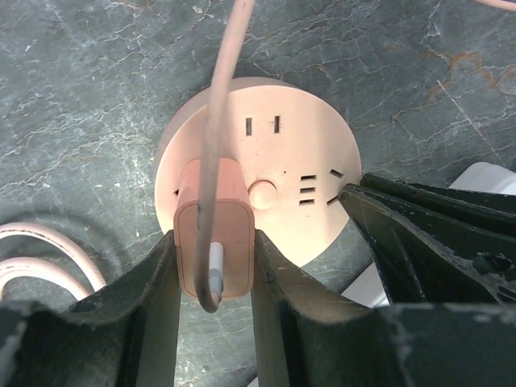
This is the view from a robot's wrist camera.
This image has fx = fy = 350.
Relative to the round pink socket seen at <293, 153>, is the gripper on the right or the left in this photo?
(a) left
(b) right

(a) left

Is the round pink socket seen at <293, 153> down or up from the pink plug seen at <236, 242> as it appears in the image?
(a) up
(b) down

(a) up

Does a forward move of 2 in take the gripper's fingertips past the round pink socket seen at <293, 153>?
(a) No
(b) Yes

(b) Yes

